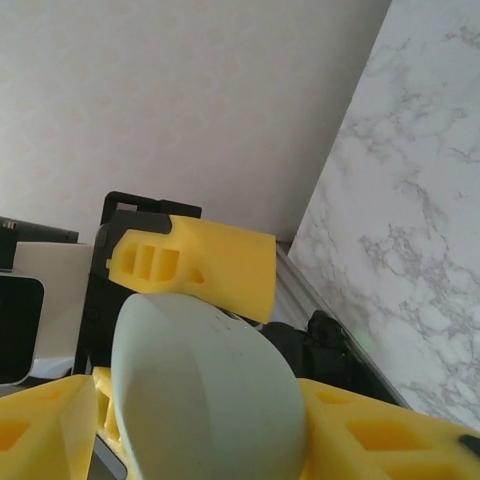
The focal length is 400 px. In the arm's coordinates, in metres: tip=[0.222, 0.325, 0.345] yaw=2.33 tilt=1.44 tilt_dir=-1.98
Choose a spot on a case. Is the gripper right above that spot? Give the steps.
Case: pixel (207, 400)
Where the gripper would land: (188, 392)
Gap right in the image ≈ 0.025 m
Gap up in the image ≈ -0.010 m
Image right, in the arm's axes = (cos(yaw), sin(yaw)) = (cos(2.33), sin(2.33)) = (-0.688, 0.725)
Image up, in the arm's axes = (-sin(yaw), cos(yaw)) = (-0.725, -0.688)
Move = gap right × image right + gap up × image up = 0.025 × (-0.688, 0.725) + (-0.010) × (-0.725, -0.688) = (-0.010, 0.025) m
Goal = tip + move = (0.222, 0.325) + (-0.010, 0.025) = (0.212, 0.350) m
Length of the move = √((-0.010)² + 0.025²) = 0.027 m
Lined up (within 0.02 m)? 0.027 ≥ 0.02, so no
